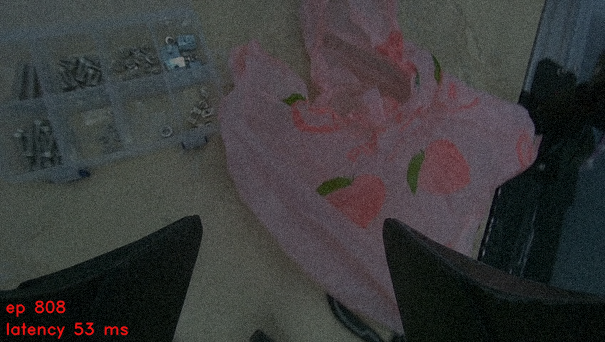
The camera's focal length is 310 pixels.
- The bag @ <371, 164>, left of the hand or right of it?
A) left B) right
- B
